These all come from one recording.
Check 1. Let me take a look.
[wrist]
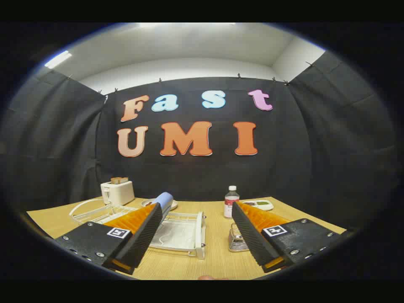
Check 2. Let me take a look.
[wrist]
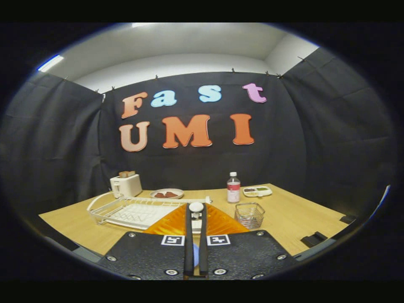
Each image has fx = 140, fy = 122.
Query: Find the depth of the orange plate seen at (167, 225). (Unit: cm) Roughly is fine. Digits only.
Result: 9
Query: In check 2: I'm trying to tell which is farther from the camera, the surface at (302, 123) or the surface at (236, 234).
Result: surface at (302, 123)
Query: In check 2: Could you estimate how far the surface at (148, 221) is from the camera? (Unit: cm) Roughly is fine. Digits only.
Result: 43
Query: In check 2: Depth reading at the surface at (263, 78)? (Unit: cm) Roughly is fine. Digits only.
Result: 98
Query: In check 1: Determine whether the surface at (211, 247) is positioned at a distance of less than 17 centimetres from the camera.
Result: no
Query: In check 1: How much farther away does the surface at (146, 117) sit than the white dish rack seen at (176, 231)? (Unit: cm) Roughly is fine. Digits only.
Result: 55
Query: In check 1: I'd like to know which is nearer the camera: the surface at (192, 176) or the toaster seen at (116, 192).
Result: toaster seen at (116, 192)
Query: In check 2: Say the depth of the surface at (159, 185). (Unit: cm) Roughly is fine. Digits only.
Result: 95
